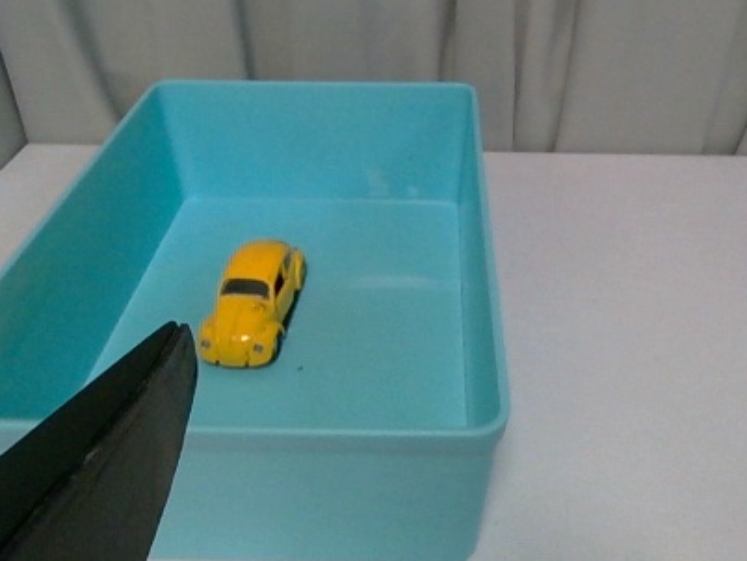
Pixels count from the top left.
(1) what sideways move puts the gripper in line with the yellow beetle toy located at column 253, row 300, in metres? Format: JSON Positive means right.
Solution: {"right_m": -0.100}
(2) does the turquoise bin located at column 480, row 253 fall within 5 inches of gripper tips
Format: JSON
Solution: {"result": false}
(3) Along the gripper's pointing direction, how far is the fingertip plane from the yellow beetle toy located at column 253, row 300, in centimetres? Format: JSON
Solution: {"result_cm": 25.1}
